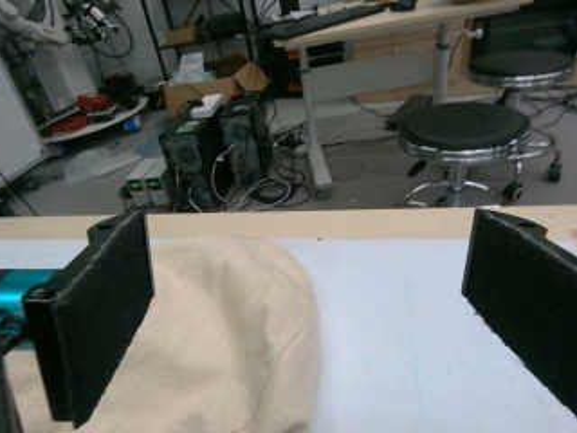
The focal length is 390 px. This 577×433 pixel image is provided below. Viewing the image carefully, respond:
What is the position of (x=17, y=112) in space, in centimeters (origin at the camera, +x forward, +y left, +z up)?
(211.2, 153.0, 58.5)

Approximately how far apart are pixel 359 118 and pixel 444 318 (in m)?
2.310

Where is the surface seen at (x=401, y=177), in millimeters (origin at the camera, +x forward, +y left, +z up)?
(1784, -501, 174)

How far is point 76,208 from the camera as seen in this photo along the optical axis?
1.981 m

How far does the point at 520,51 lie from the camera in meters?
1.498

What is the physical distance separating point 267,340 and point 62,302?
6.61 inches

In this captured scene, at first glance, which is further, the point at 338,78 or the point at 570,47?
the point at 570,47

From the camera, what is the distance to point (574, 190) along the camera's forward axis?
1.535m

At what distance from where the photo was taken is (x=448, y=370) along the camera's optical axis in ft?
0.782

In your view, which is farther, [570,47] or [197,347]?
[570,47]

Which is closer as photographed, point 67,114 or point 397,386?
point 397,386

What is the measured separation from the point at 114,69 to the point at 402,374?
360.3cm

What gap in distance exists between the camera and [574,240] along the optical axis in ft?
1.137

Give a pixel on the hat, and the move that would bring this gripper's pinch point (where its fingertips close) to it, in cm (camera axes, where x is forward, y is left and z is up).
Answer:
[229,332], offset (13.1, 3.9, -6.6)

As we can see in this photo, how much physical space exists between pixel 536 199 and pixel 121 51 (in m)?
3.143

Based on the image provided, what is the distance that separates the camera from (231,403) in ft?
0.692

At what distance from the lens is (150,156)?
242.1 cm

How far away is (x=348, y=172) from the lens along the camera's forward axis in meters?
1.895
